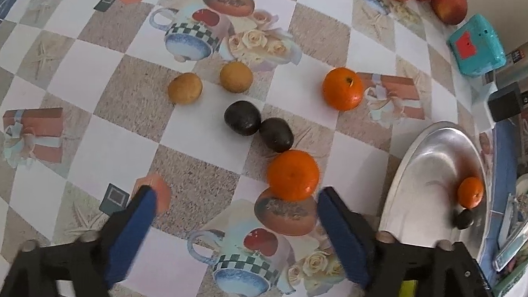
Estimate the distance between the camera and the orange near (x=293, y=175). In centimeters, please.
15.0
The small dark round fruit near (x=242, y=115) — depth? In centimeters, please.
16.6
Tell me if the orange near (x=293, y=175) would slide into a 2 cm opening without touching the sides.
nope
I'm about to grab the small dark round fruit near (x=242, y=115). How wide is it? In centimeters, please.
2.6
